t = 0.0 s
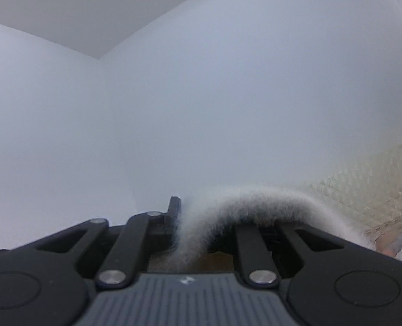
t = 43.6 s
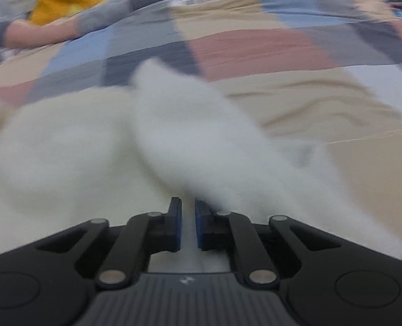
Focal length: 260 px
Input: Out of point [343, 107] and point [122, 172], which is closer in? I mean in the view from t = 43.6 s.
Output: Point [122, 172] is closer to the camera.
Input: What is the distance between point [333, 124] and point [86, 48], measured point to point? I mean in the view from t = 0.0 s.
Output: Around 5.9 feet, point to point.
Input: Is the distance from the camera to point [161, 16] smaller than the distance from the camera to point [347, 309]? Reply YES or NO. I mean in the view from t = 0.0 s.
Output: NO.
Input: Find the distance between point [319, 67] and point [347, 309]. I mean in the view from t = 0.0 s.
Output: About 5.2 feet.
